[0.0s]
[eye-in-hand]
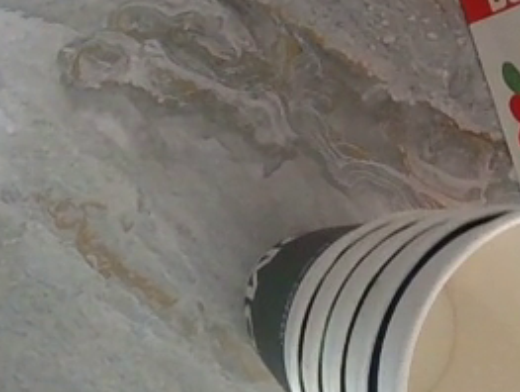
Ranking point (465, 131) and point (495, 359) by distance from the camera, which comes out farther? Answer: My answer is point (465, 131).
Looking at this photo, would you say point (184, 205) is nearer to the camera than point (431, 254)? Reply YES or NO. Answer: NO
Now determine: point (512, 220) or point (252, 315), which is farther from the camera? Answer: Point (252, 315) is further.
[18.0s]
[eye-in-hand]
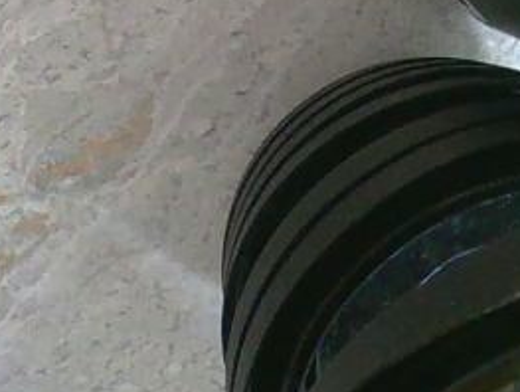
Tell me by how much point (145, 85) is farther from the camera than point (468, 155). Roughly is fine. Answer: That's about 9cm.
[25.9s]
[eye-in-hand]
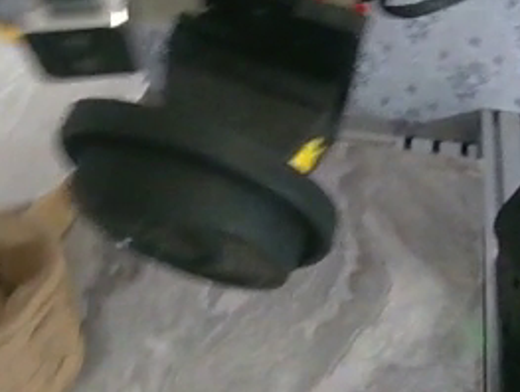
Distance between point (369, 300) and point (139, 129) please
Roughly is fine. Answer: About 46cm, straight-line.
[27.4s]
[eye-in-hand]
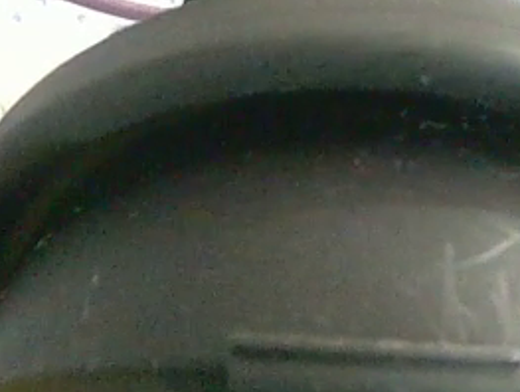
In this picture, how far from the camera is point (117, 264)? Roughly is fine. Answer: 6cm, roughly.
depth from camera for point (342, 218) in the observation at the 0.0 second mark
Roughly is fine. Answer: Close to 35cm.
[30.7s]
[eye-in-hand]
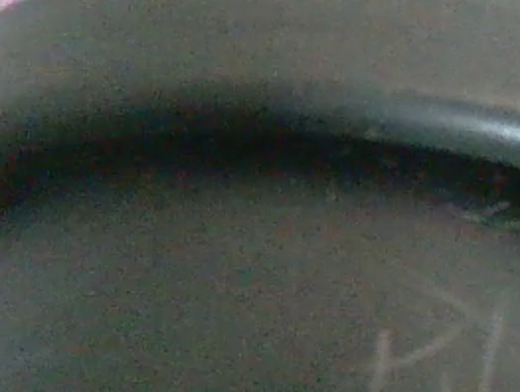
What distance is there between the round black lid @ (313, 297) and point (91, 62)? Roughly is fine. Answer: approx 2cm
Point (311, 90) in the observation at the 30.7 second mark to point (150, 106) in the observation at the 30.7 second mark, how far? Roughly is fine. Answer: My estimate is 1cm.
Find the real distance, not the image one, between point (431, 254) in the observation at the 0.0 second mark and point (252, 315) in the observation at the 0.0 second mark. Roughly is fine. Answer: Around 15cm, point to point.
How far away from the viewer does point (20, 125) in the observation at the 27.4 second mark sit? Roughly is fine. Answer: Approximately 7cm.
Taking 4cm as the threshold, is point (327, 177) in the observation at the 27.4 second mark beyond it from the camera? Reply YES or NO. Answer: YES
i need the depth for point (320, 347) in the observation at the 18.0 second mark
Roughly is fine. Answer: Roughly 10cm from the viewpoint.
